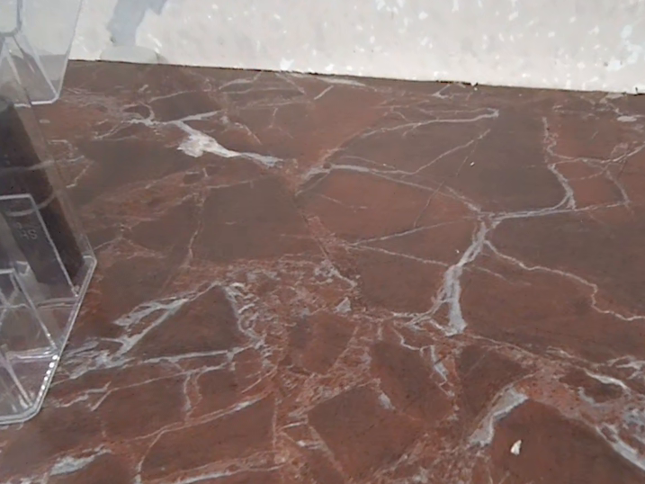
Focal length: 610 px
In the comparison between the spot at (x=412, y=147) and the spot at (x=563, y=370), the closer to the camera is the spot at (x=563, y=370).
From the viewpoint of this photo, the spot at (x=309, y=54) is 49.1 centimetres away.
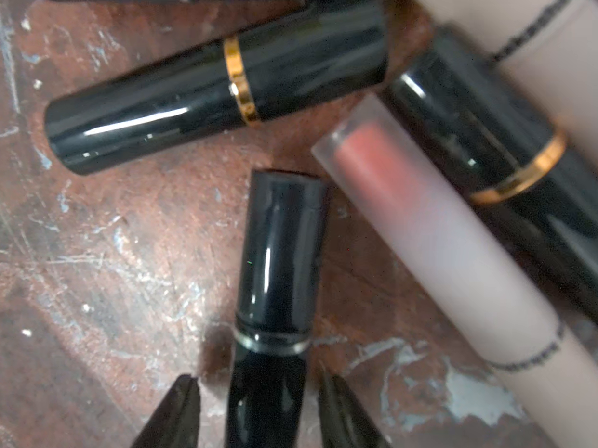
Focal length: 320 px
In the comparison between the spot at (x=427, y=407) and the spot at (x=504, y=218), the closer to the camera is the spot at (x=504, y=218).
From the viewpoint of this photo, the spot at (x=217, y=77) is 6.6 centimetres away.
